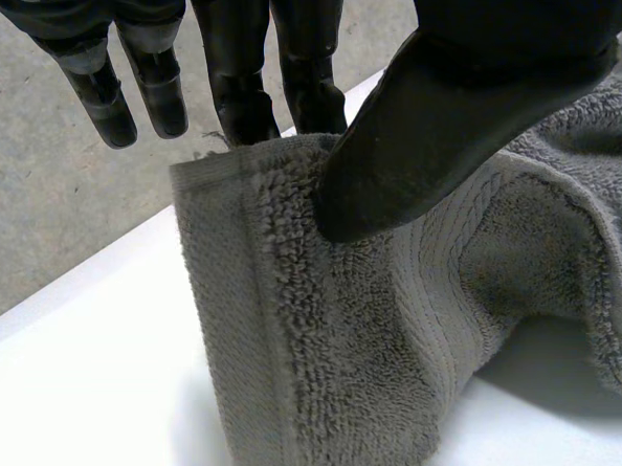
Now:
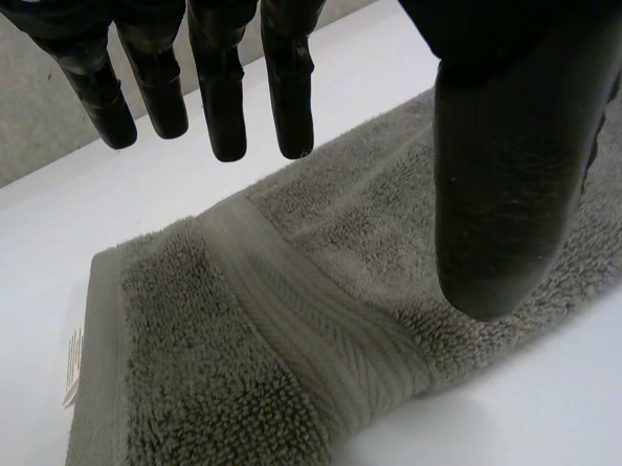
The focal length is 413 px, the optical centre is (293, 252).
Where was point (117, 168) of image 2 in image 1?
[139, 266]
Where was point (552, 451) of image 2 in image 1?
out of view
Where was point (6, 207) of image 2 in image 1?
[42, 312]
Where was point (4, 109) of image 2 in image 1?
[38, 222]
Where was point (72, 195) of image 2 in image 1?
[100, 296]
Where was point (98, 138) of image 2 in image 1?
[121, 237]
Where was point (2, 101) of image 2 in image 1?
[36, 215]
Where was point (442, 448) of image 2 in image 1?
out of view
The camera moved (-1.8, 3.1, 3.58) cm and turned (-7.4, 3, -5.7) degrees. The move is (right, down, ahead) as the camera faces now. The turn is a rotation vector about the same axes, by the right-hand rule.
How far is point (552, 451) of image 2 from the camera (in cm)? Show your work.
In image 1: out of view, so can't triangulate
Estimated depth ~ 16.3 cm
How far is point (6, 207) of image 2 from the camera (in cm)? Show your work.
In image 1: (42, 312)
Lens distortion: small
Without the rotation = (42, 312) rotated by (7.4, -3, 5.7) degrees = (11, 233)
Parallax in y = 233 - 207 = 26 px
Pixels from centre = 233 - 252 = -19 px
Depth = (focal length * move down - pixels from centre * move ahead) / parallax = (413 * 3.1 - (-19) * 3.58) / 26 = (1280.3 - (-68.02)) / 26 = 1348.32 / 26 = 51.9 cm
